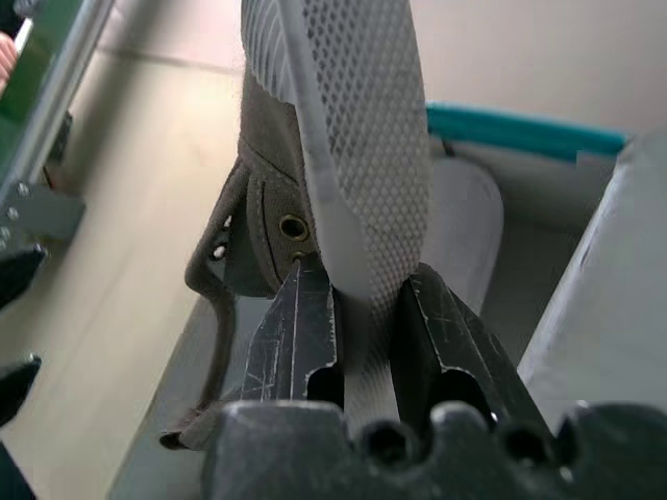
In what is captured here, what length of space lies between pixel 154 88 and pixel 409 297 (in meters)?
0.42

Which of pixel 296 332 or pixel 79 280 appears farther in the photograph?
pixel 79 280

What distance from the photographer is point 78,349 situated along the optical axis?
0.35 m

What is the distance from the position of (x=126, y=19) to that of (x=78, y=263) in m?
0.29

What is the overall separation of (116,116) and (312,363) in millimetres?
451

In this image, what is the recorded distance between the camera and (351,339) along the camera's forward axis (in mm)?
76

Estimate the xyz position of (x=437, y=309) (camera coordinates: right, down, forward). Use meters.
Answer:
(0.018, 0.010, 0.069)

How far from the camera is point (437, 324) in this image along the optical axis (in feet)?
0.22

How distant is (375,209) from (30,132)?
0.41 m

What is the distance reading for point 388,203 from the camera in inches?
2.62

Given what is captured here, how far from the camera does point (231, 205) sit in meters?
0.12

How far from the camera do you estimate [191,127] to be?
36.8 centimetres

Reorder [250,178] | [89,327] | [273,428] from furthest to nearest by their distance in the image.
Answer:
[89,327]
[250,178]
[273,428]

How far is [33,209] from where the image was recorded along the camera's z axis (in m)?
0.37

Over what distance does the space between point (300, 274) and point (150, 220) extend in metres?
0.32

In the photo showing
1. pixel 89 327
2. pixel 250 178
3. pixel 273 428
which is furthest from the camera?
pixel 89 327

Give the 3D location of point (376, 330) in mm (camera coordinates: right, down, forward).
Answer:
(9, 15, 76)

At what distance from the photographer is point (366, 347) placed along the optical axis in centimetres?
7.7

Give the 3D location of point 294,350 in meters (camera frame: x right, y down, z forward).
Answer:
(-0.005, 0.015, 0.062)

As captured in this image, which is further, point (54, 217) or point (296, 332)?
point (54, 217)

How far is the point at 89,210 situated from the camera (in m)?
0.40

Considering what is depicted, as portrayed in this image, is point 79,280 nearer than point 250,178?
No

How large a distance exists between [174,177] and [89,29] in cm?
18.1
